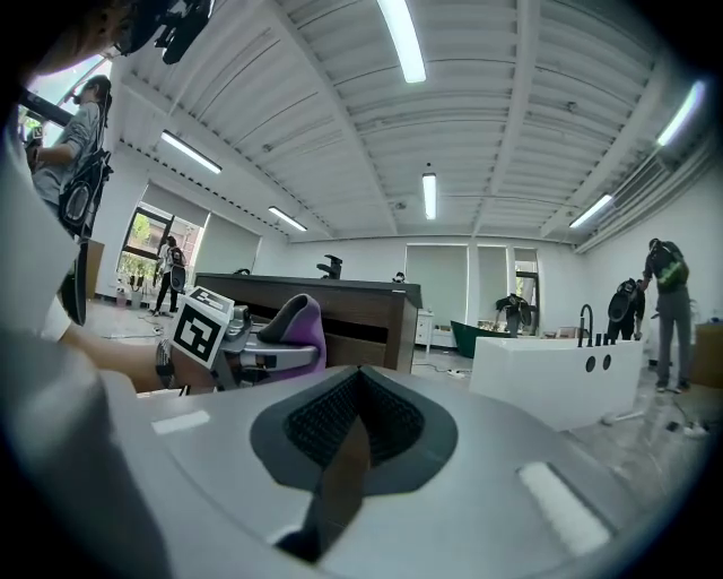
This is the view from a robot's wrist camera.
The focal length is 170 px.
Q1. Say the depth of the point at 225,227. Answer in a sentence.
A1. The point at 225,227 has a depth from the camera of 372.0 cm.

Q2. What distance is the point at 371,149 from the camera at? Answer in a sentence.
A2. The distance between the lens and the point at 371,149 is 208.1 cm.

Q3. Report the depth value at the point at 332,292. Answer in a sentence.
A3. In camera coordinates, the point at 332,292 has a depth of 27.2 cm.

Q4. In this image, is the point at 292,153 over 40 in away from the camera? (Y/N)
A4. Y

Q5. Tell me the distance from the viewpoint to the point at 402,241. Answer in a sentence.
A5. From the lens, the point at 402,241 is about 434.5 cm away.

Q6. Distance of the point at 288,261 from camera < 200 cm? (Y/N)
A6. N

